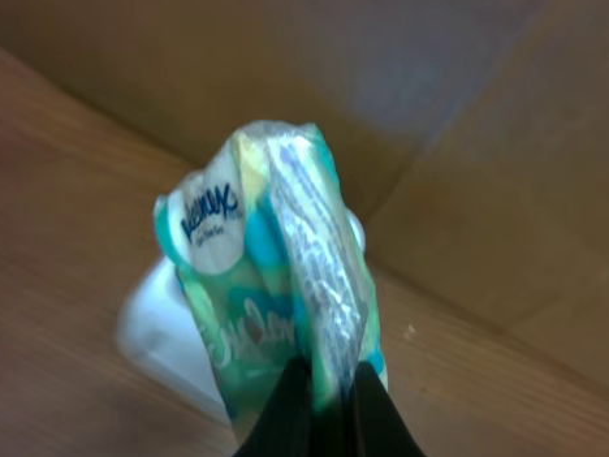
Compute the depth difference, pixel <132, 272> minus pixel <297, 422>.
21.6 centimetres
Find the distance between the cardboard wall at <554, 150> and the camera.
21.7 centimetres
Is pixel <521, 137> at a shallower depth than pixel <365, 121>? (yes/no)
Yes
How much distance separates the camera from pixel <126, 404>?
24.5 centimetres
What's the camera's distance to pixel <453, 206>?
27.1 centimetres
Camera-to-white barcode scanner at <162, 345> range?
24.1 centimetres
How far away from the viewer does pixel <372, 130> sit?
26.1 centimetres
